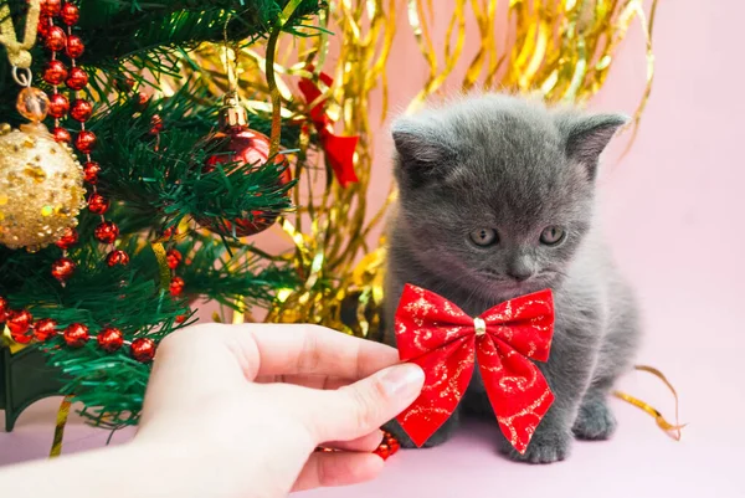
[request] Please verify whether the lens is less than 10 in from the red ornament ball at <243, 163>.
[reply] no
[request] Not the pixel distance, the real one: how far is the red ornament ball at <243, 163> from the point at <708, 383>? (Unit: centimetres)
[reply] 38.7 cm
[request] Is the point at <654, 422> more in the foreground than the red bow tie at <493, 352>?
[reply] no
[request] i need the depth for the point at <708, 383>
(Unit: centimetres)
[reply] 77.7 cm
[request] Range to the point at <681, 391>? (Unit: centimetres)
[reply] 76.7 cm
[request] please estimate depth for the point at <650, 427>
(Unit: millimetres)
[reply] 715 mm
